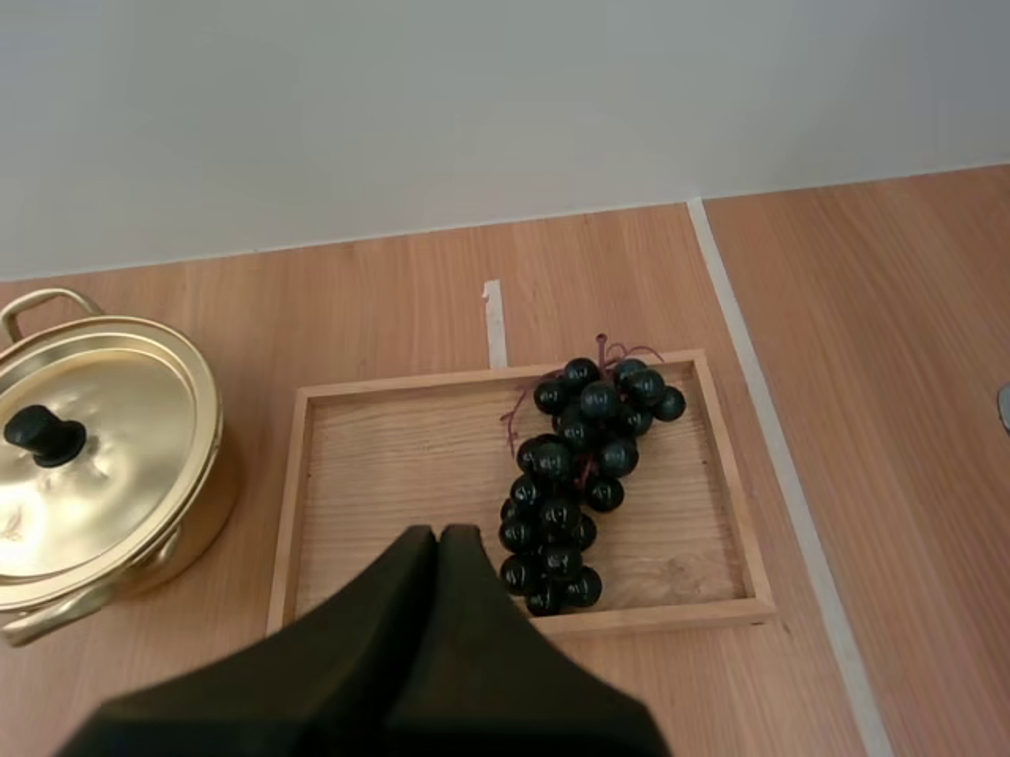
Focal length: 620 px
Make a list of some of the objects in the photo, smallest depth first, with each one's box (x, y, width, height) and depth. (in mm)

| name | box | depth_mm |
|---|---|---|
| gold metal pot | [0, 289, 240, 358] | 319 |
| black grape bunch | [499, 334, 187, 283] | 319 |
| wooden tray | [268, 352, 505, 284] | 381 |

